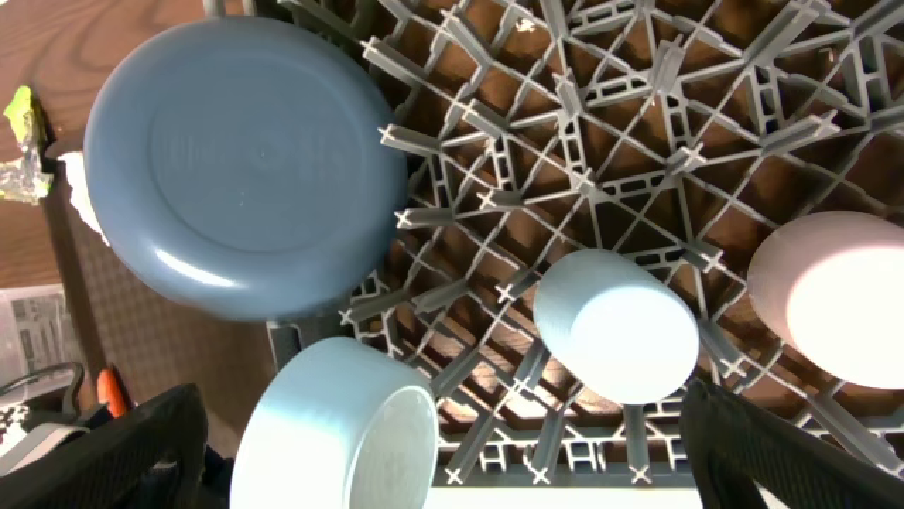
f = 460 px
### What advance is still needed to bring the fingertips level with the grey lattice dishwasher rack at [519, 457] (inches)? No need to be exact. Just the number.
7

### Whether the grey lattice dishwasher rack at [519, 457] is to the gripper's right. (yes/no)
yes

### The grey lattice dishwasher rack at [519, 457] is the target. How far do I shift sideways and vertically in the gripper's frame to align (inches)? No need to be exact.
right by 2 and down by 9

